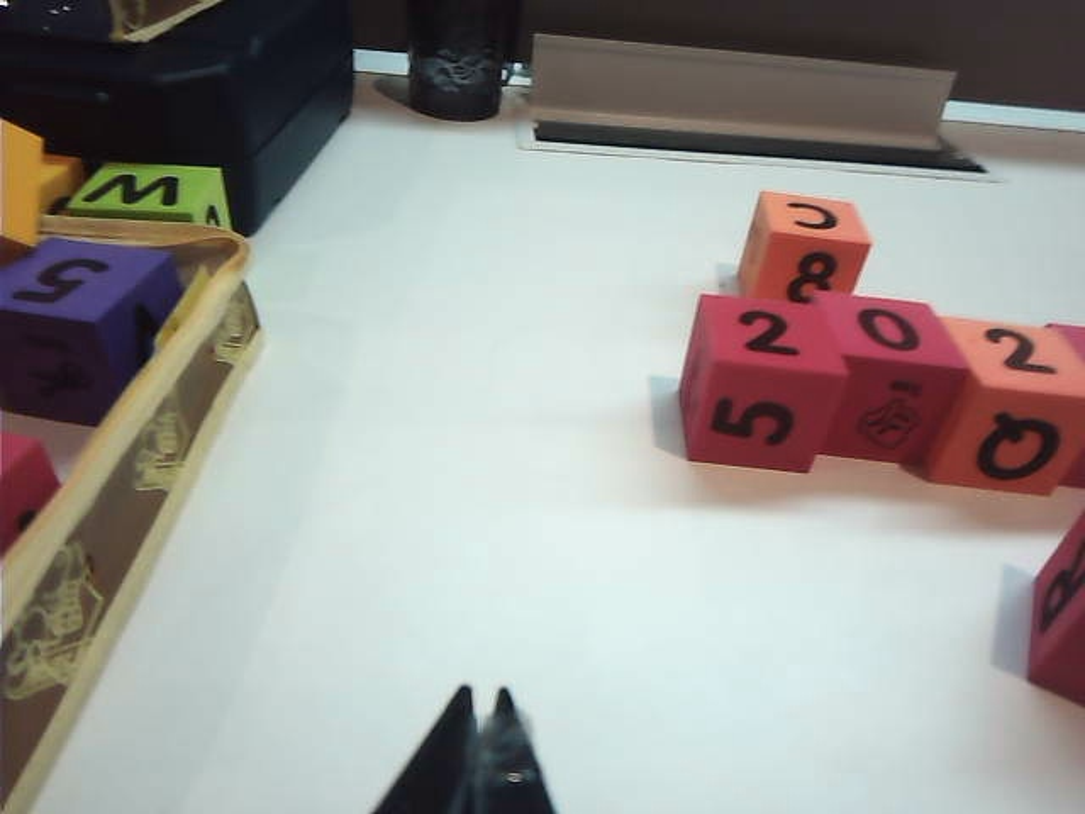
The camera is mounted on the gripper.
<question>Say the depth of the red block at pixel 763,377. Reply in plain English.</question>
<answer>The red block at pixel 763,377 has a depth from the camera of 28.8 cm.</answer>
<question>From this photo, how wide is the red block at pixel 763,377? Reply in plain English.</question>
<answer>A gripper closing on the red block at pixel 763,377 needs an opening of about 6.5 cm.</answer>
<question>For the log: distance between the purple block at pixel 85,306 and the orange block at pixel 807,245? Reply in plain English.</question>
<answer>The distance from the purple block at pixel 85,306 to the orange block at pixel 807,245 is 31.4 cm.</answer>
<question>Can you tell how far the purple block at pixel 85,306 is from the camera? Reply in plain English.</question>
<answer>The range from the camera to the purple block at pixel 85,306 is 26.8 cm.</answer>
